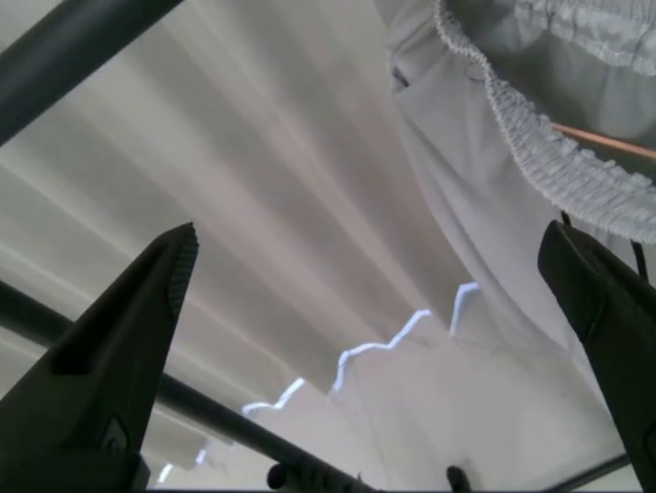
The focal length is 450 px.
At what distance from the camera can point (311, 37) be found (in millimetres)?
762

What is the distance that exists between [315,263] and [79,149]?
560 mm

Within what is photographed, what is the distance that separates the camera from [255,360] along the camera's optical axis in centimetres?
129.1

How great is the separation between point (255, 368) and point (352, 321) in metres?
0.322

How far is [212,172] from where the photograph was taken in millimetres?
878

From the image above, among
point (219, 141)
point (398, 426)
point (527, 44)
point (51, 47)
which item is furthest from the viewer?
point (398, 426)

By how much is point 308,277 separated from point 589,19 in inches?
37.14

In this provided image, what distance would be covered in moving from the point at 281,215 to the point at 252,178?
11.6cm

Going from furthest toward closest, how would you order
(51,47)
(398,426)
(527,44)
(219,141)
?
(398,426) → (219,141) → (527,44) → (51,47)

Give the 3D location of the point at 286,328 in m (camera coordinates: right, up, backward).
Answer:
(-0.111, -0.223, -1.213)

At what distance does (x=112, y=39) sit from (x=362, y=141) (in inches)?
29.80

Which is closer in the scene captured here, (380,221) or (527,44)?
(527,44)

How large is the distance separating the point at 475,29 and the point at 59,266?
93.3 centimetres

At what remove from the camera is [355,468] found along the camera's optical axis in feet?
3.880

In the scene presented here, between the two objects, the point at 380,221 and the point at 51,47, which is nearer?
the point at 51,47

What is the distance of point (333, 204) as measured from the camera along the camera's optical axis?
99.7cm

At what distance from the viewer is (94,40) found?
175 mm

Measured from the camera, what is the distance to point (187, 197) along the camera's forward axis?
90.1 cm

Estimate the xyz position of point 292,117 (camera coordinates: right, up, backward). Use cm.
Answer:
(-6.6, 24.2, -83.7)

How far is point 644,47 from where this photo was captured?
8.31 inches

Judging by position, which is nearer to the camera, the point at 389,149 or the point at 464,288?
the point at 389,149

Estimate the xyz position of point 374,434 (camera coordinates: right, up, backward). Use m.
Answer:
(0.130, -0.517, -1.215)

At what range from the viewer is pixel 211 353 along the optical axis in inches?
48.09
